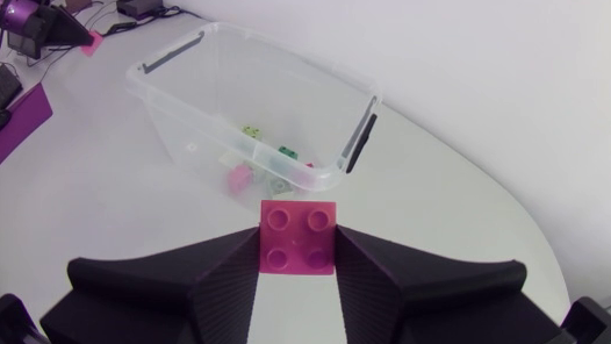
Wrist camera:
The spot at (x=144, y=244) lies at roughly 31.0 cm from the camera.
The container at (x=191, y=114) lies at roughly 23.0 cm from the camera.
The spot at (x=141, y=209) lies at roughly 33.7 cm from the camera.
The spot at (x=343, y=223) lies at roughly 38.8 cm from the camera.
